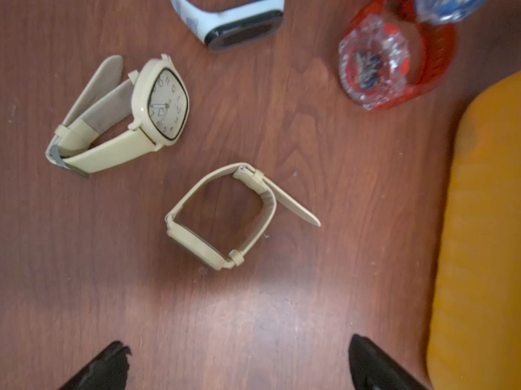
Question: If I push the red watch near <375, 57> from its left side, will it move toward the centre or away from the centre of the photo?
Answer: Away from the centre.

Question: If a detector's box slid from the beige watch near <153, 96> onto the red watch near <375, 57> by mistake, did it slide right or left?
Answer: Right.

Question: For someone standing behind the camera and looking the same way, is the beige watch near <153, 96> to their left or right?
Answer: Left.

